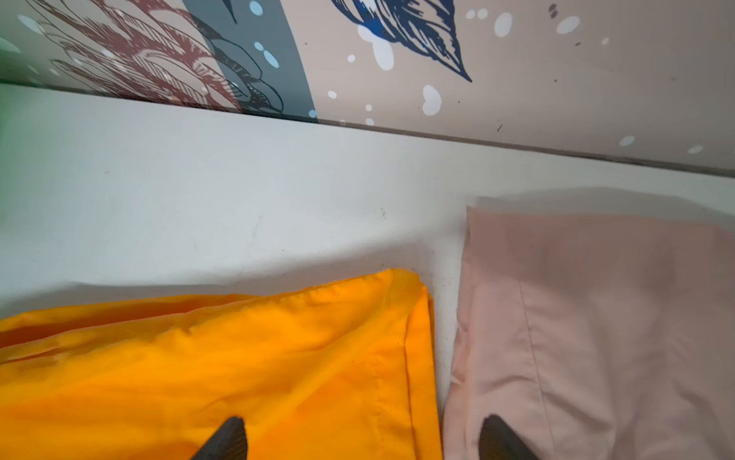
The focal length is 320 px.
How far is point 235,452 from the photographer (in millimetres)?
84

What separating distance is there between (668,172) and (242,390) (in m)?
0.37

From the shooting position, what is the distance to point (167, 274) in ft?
0.93

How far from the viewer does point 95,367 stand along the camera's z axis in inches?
8.23

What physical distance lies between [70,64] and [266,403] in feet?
1.32

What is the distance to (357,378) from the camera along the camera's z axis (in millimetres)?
226

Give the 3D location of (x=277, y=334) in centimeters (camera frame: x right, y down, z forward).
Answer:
(-6.5, 7.1, 22.8)

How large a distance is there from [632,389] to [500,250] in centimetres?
10.5

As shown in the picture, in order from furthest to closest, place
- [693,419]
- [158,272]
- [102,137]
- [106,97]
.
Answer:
1. [106,97]
2. [102,137]
3. [158,272]
4. [693,419]

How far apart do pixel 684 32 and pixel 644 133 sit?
8.2cm

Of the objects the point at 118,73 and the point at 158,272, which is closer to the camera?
the point at 158,272

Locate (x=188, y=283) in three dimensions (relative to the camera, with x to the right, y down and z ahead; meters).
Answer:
(-0.157, 0.045, 0.279)

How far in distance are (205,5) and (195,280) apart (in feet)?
0.68

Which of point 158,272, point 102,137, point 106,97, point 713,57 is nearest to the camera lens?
point 713,57

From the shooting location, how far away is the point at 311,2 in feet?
0.77

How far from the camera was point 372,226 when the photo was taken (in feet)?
0.91

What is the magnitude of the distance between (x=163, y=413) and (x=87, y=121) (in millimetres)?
310

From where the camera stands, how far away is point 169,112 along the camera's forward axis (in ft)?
1.13

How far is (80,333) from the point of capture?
229mm

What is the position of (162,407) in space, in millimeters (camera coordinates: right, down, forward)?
(-152, 124, 230)

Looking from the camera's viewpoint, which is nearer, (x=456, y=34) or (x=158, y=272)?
(x=456, y=34)

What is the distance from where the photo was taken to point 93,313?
0.25m

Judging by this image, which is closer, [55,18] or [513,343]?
[513,343]
